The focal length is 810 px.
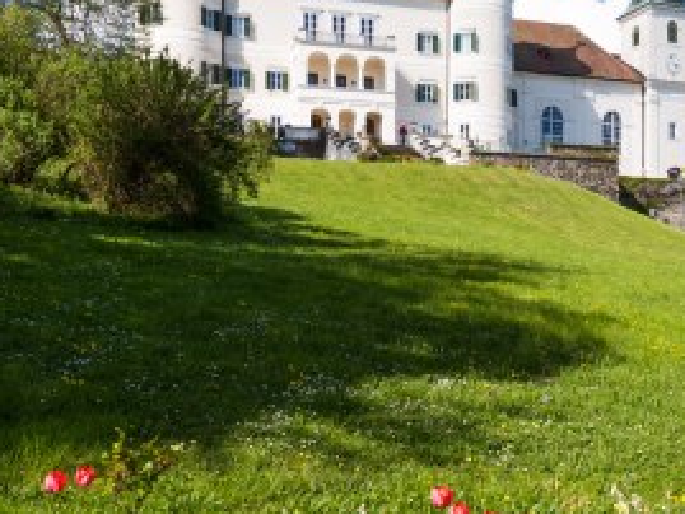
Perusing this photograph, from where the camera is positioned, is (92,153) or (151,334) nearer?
(151,334)

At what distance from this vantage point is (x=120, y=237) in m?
13.3

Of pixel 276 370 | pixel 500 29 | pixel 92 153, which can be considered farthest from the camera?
pixel 500 29

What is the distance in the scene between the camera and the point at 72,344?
6788mm

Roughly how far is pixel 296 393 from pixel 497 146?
165 feet

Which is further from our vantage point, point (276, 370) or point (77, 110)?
point (77, 110)

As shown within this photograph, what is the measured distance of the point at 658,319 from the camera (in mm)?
9994

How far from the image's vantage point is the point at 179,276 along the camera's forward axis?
34.0 ft

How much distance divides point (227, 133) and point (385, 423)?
12.1m

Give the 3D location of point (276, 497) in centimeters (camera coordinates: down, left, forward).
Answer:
(127, 33, 421)

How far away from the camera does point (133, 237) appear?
13540 millimetres

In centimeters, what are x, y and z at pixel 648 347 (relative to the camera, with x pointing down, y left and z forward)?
(100, -337, 856)

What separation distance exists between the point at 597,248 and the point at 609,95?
41388mm

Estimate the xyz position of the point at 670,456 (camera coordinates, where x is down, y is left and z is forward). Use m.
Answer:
(1.36, -2.24, 5.26)

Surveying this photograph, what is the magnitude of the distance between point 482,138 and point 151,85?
40.7 meters

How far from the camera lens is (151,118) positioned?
15.7 metres

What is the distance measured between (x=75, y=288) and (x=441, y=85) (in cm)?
4876

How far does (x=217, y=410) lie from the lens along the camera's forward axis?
18.0ft

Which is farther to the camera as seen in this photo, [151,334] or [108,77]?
[108,77]

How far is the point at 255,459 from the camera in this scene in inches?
184

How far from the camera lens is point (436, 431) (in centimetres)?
544

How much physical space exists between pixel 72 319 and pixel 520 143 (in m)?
52.7

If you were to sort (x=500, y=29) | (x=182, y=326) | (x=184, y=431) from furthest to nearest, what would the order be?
(x=500, y=29)
(x=182, y=326)
(x=184, y=431)
